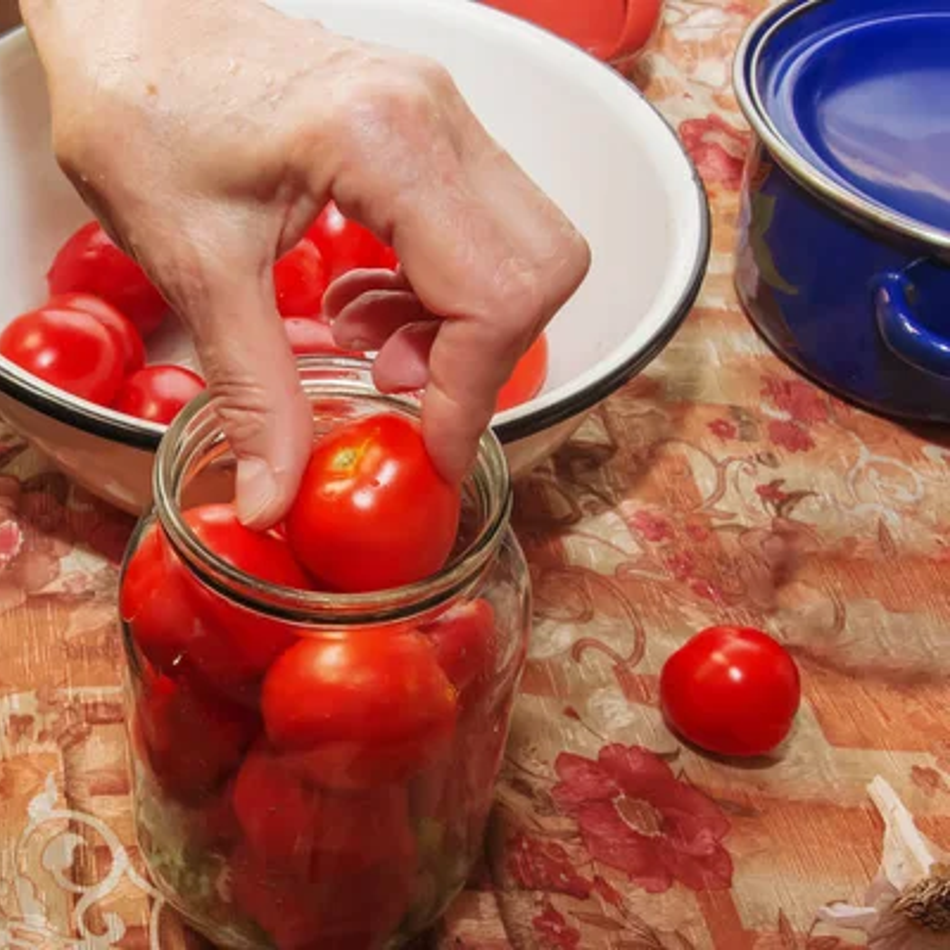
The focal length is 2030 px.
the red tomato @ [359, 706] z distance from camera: 0.554 m
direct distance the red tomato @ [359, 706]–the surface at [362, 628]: 0.021 m
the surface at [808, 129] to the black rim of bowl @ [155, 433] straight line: 0.335 m
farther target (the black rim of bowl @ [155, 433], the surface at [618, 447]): the surface at [618, 447]
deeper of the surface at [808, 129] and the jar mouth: the surface at [808, 129]
